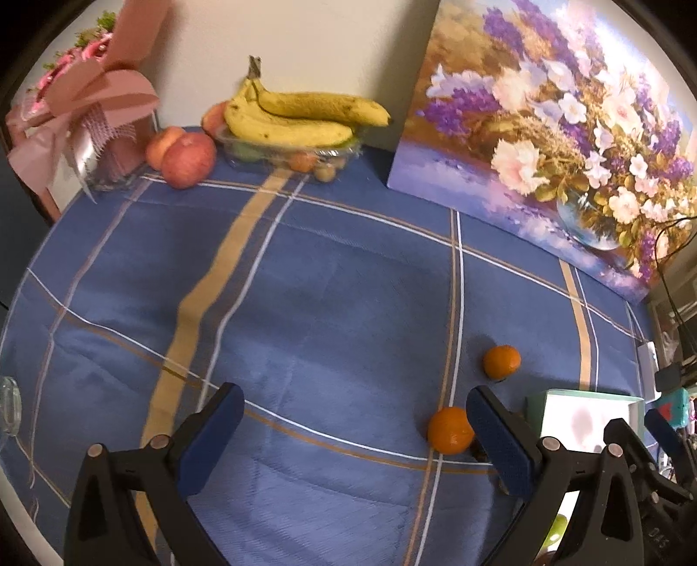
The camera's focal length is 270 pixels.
Query: Is the distance from the camera to the spot at <528, 280> greater than the distance to the spot at <289, 325>?
Result: yes
Query: Tell me how far into the scene the spot at <330, 465> sits, measured from the camera. In cm, please. Round it. Leave out the unit.
Result: 17
Query: The spot at <330, 465> is how far from the spot at <197, 320>? In cm, please. Round it. Leave out the unit.
Result: 16
Query: i need the depth for the spot at <204, 323>
In cm, please. Round it. Leave out the unit.
Result: 20
Query: Tell me the distance from the viewpoint to the spot at <419, 97>. In cm, please. Round it. Leave out the unit.
Result: 22
Query: Which one is more distant from the lens: the spot at <197, 320> or the spot at <177, 214>?
Result: spot at <177, 214>
Query: Determine the distance from the spot at <289, 325> to the spot at <419, 97>. In cm, please. Round it. Leave out the unit.
Result: 27
